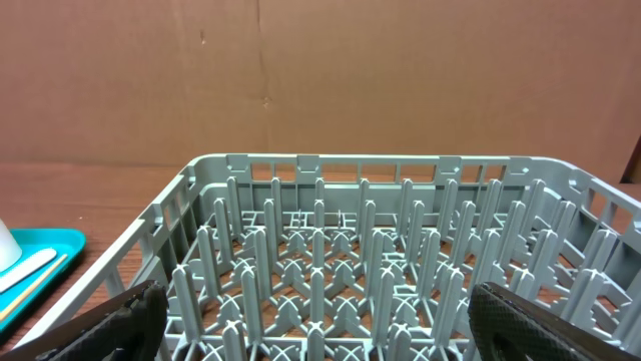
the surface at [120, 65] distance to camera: 22.8 in
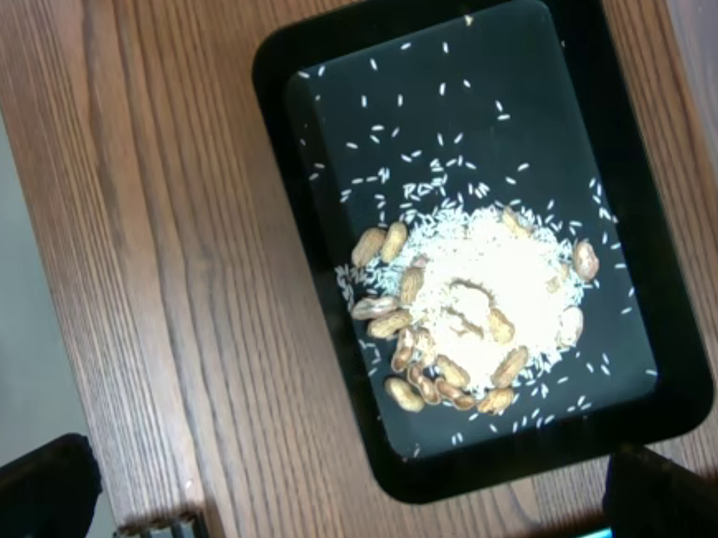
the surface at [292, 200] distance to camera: 12.4 in
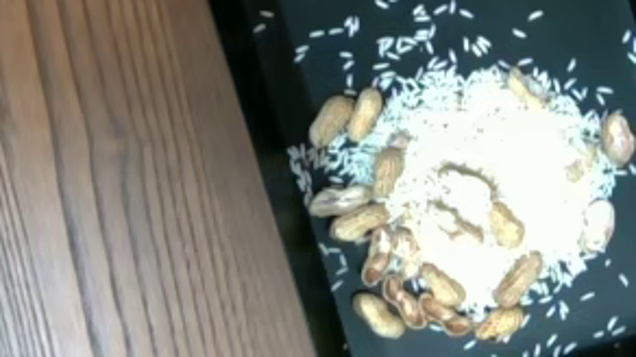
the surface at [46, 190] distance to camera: 13.3 in
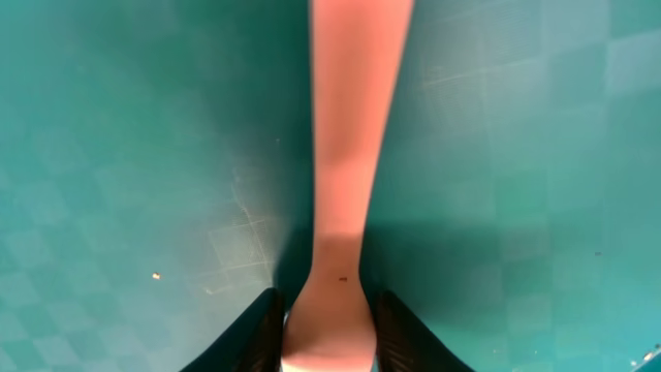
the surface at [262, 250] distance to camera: 3.7 in
